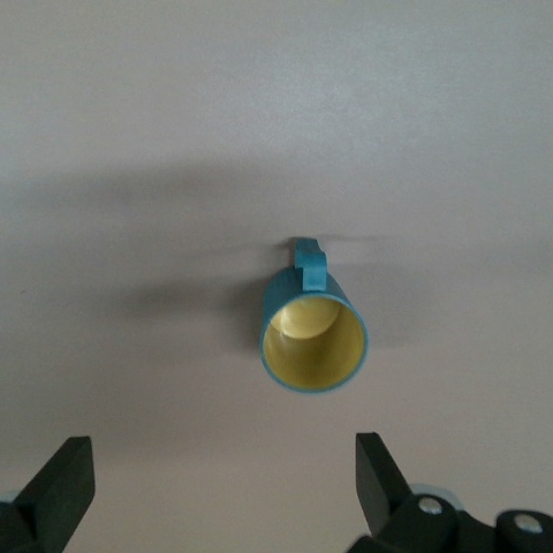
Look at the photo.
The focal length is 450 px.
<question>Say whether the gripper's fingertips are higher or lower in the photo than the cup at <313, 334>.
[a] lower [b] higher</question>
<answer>[a] lower</answer>
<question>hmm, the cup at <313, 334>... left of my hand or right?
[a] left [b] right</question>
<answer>[b] right</answer>
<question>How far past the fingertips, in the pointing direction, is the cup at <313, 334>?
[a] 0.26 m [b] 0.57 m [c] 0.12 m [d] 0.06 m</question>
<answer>[a] 0.26 m</answer>
